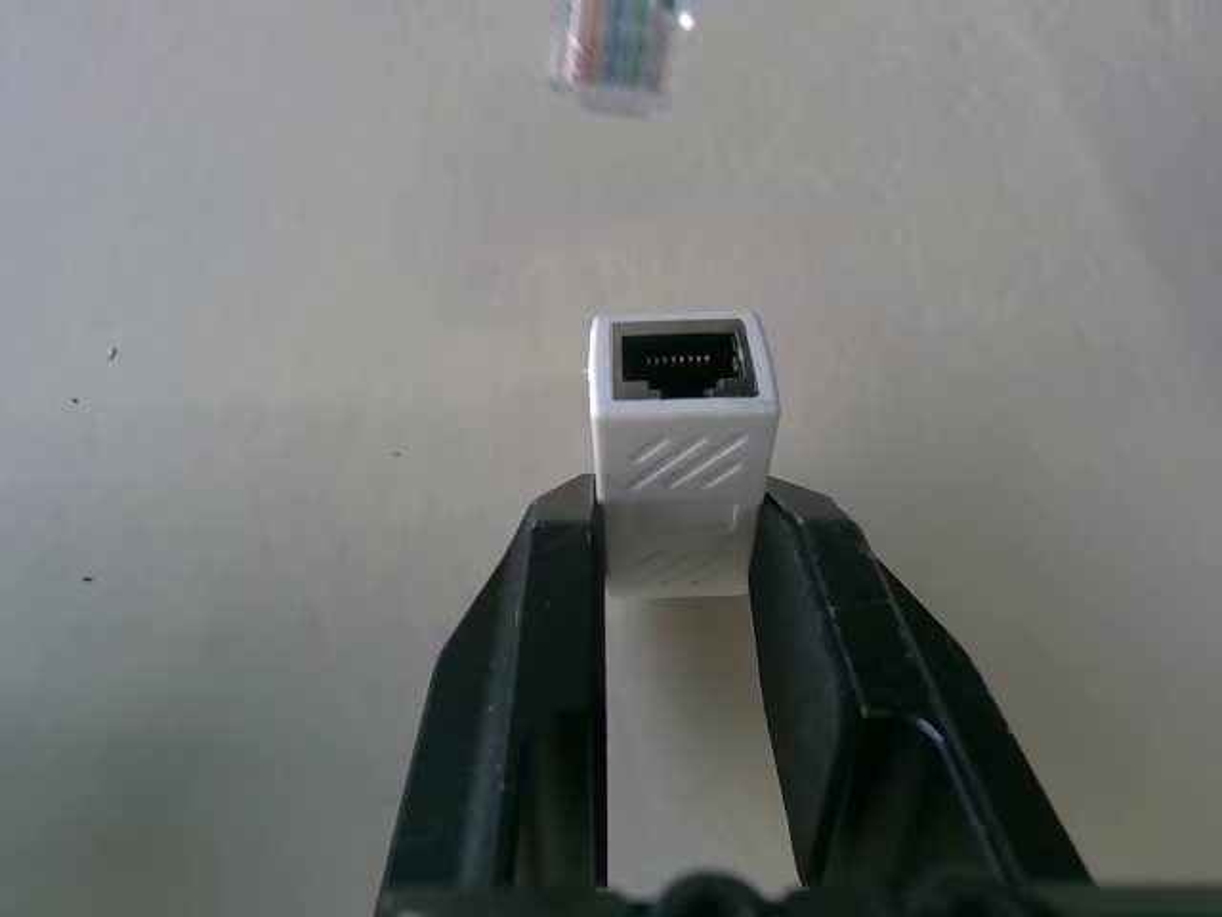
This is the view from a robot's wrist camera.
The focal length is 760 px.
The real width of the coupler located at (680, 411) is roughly 0.8 inches.
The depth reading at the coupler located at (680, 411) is 3.2 inches.
